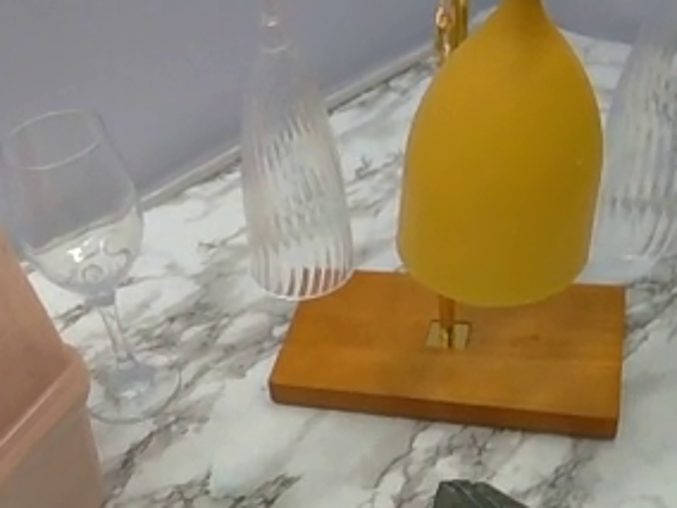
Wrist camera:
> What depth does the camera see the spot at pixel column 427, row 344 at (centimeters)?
61.4cm.
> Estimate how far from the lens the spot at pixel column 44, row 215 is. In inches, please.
20.4in.
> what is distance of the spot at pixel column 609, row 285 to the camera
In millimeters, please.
675mm.
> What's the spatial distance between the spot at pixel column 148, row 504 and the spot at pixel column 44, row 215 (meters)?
0.185m.
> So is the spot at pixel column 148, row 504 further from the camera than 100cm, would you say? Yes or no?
No.
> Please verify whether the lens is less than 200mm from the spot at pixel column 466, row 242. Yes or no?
No.
